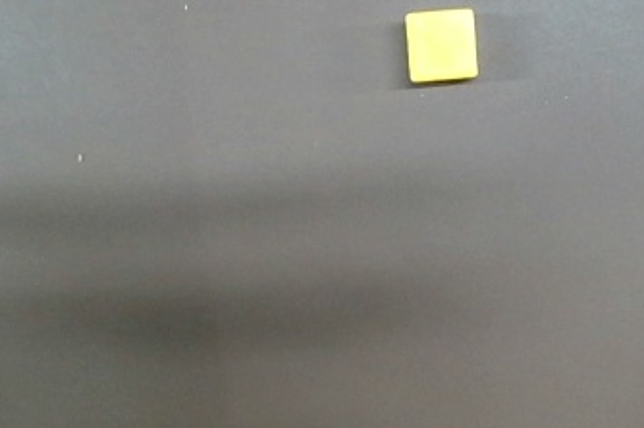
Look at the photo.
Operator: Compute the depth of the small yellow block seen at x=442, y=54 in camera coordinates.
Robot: 55.3 cm
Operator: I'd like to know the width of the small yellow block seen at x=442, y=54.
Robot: 4.8 cm
